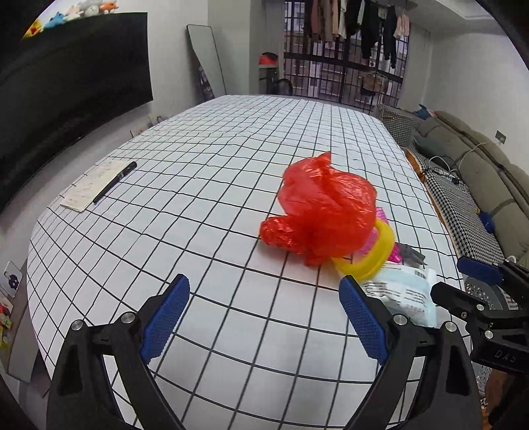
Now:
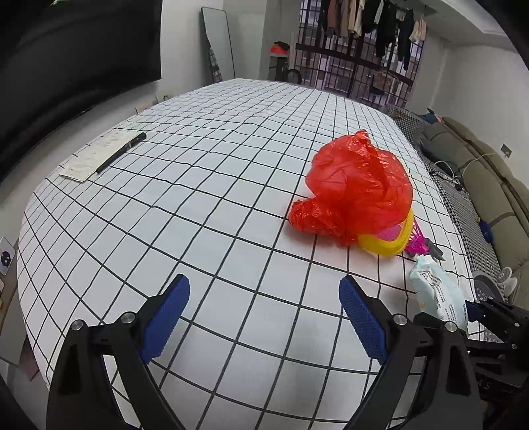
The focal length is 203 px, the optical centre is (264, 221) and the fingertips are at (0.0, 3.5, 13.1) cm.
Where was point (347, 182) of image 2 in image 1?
[309, 203]
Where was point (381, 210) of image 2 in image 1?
[341, 229]
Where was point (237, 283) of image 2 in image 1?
[213, 300]
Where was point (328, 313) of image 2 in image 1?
[296, 325]
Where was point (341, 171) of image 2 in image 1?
[303, 193]
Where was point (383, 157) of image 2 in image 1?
[341, 179]
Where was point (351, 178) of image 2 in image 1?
[312, 200]
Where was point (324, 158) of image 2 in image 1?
[288, 181]
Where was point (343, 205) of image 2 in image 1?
[307, 225]
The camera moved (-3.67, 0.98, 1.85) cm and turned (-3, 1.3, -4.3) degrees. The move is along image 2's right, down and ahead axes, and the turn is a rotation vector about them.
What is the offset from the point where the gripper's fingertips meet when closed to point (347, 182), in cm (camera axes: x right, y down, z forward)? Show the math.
Same point in image 1: (309, 203)
Lens distortion: too large to triangulate
Estimated depth ~ 16.1 cm
Right of the camera ~ 7.0 cm
Down from the camera ~ -3.3 cm
From the fingertips = (right, down, depth) - fingertips = (7.0, -3.3, 16.1) - (0.0, 3.5, 13.1) = (7.0, -6.8, 3.0) cm
Would closing now pinch that exact spot? no
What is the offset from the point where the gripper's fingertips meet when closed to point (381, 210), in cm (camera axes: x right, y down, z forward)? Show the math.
Same point in image 1: (341, 229)
Lens distortion: too large to triangulate
Estimated depth ~ 14.9 cm
Right of the camera ~ 9.7 cm
Down from the camera ~ -0.9 cm
From the fingertips = (right, down, depth) - fingertips = (9.7, -0.9, 14.9) - (0.0, 3.5, 13.1) = (9.7, -4.4, 1.8) cm
Would closing now pinch that exact spot? no
